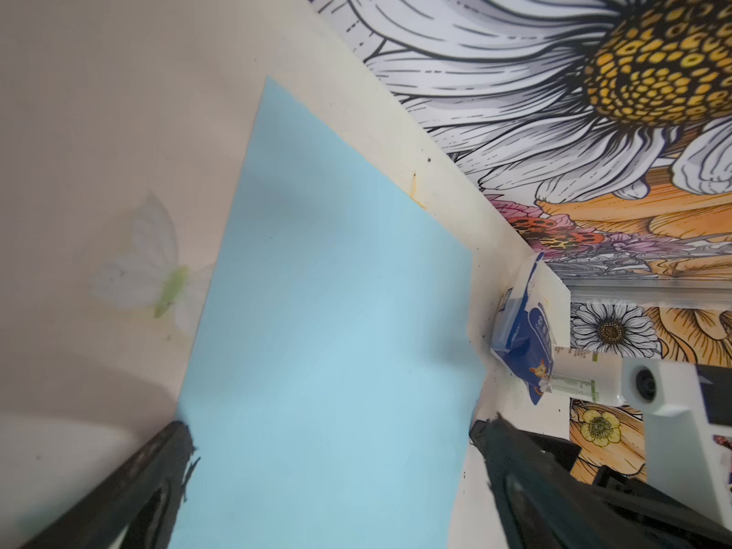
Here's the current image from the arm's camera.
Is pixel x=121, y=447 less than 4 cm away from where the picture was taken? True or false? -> false
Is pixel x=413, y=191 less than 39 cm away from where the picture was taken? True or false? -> true
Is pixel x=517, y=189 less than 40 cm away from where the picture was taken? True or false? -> true
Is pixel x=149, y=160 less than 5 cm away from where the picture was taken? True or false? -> false
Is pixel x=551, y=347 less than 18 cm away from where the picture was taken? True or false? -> false
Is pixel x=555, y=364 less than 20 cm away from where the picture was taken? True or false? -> false
